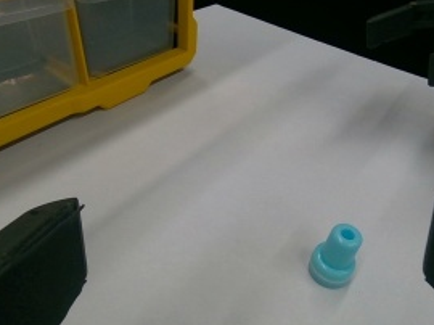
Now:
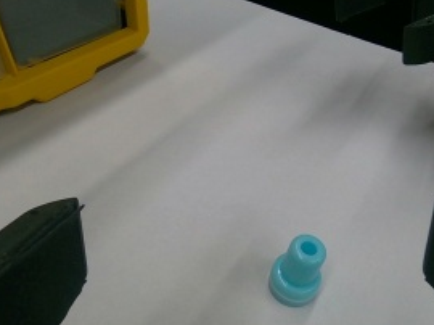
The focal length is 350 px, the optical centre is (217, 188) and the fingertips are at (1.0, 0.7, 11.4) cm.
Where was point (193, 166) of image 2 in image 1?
[238, 169]
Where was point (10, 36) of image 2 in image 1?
[84, 51]
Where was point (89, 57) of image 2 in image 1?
[146, 72]
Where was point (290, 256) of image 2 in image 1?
[330, 241]
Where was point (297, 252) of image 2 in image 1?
[337, 237]
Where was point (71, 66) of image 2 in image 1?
[131, 79]
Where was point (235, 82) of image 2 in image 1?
[272, 99]
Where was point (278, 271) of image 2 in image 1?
[319, 255]
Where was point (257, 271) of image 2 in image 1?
[298, 257]
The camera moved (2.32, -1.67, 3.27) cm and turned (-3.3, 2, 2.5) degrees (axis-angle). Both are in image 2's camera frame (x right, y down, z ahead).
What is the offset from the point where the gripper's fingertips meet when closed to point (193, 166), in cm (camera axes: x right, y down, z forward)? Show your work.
Match in image 1: (238, 169)
Lens distortion: small
Corrected for the turn = (238, 169) rotated by (3.3, -2, -2.5) degrees = (225, 148)
Parallax in x = 225 − 193 = 32 px
Pixels from centre = 225 − 217 = 8 px
Depth = (focal length × move right − pixels from centre × move ahead) ÷ parallax = (350 × 2.32 − 8 × 3.27) ÷ 32 = (812 − 26.16) ÷ 32 = 785.84 ÷ 32 = 24.6 cm
Right of the camera = (x − centre x) × depth ÷ focal length = (193 − 217) × 24.6 ÷ 350 = -1.7 cm
Down from the camera = (y − centre y) × depth ÷ focal length = (166 − 188) × 24.6 ÷ 350 = -1.5 cm
From the fingertips = (right, down, depth) − fingertips = (-1.7, -1.5, 24.6) − (1.0, 0.7, 11.4) = (-2.7, -2.2, 13.2) cm
Would the fingertips close on that exact spot? no
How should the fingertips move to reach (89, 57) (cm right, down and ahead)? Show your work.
Match in image 1: (146, 72)
Lens distortion: small
Corrected for the turn = (146, 72) rotated by (3.3, -2, -2.5) degrees = (126, 52)
Parallax in x = 126 − 89 = 37 px
Pixels from centre = 126 − 217 = -91 px
Depth = (focal length × move right − pixels from centre × move ahead) ÷ parallax = (350 × 2.32 − (-91) × 3.27) ÷ 37 = (812 − (-297.57)) ÷ 37 = 1109.57 ÷ 37 = 30.0 cm
Right of the camera = (x − centre x) × depth ÷ focal length = (89 − 217) × 30.0 ÷ 350 = -11.0 cm
Down from the camera = (y − centre y) × depth ÷ focal length = (57 − 188) × 30.0 ÷ 350 = -11.2 cm
From the fingertips = (right, down, depth) − fingertips = (-11.0, -11.2, 30.0) − (1.0, 0.7, 11.4) = (-12.0, -11.9, 18.6) cm
Would the fingertips close on that exact spot? no
